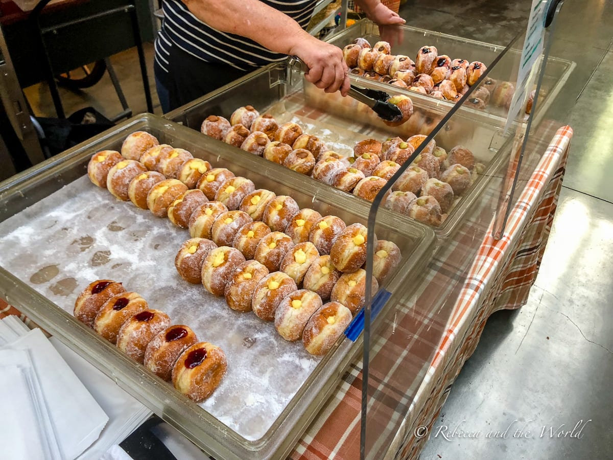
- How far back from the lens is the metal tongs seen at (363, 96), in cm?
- Roughly 129.9 centimeters.
